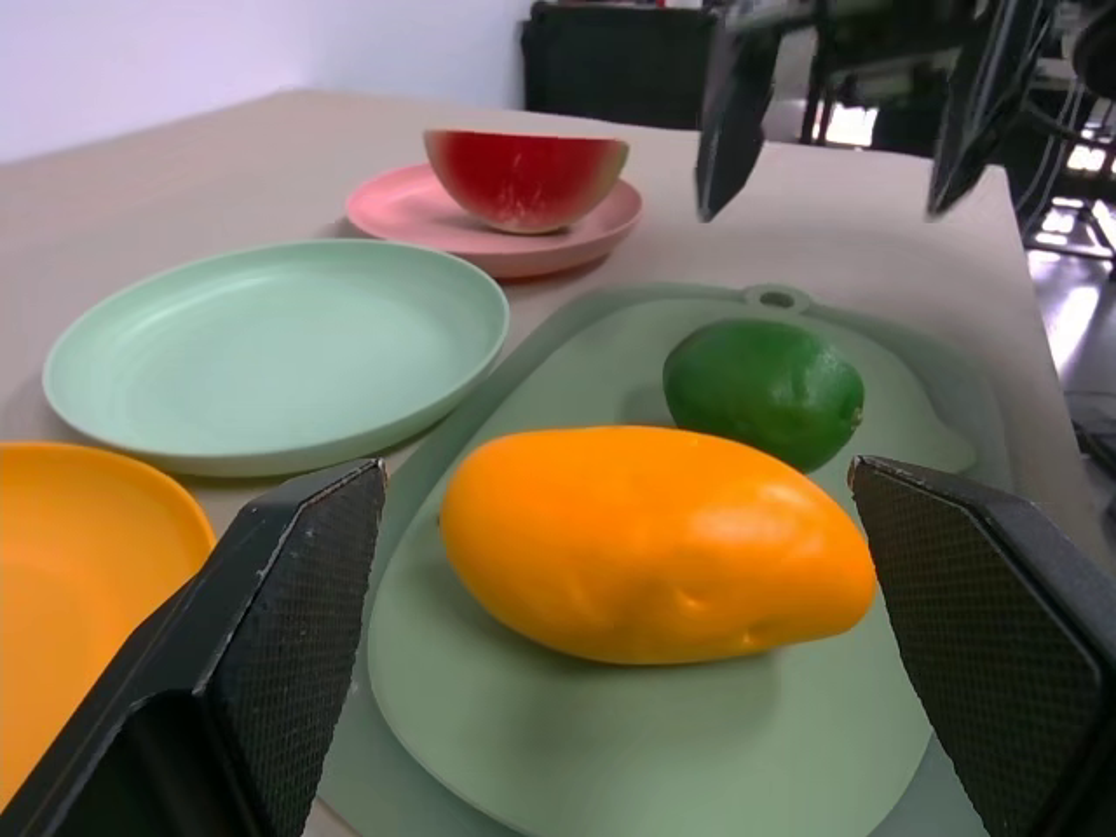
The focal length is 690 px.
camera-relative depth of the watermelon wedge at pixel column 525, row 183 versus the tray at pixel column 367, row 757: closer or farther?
Farther
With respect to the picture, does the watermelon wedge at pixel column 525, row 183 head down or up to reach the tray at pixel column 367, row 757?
Down
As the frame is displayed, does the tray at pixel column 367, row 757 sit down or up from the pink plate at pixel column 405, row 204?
Down
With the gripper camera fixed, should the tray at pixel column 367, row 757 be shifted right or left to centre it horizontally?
Right
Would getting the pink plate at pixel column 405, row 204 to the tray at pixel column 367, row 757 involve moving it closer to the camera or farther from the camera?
Closer
